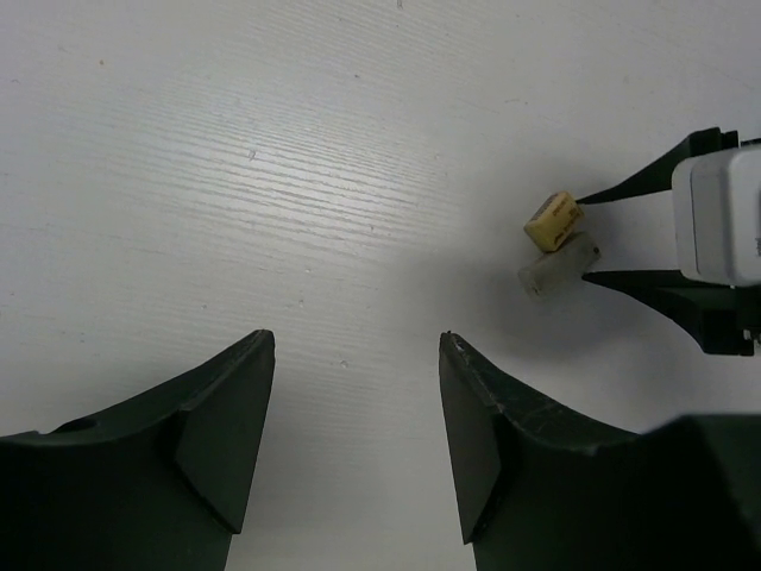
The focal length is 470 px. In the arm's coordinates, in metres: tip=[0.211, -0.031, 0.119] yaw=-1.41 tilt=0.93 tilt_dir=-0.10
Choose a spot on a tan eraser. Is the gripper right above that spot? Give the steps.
Tan eraser: at (551, 226)
Spot straight below the gripper: (296, 321)
Offset right in the image ~ 0.154 m
Offset up in the image ~ 0.056 m
Image right, in the arm's axes = (cos(yaw), sin(yaw)) = (cos(-1.41), sin(-1.41)) = (0.160, -0.987)
Image up, in the arm's axes = (-sin(yaw), cos(yaw)) = (0.987, 0.160)
Move = offset right * image right + offset up * image up = 0.154 * (0.160, -0.987) + 0.056 * (0.987, 0.160) = (0.080, -0.143) m
New position = tip + move = (0.211, -0.031) + (0.080, -0.143) = (0.291, -0.174) m
Distance to move = sqrt(0.080**2 + (-0.143)**2) = 0.164 m
Lined up (within 0.02 m)? 0.164 >= 0.02, so no
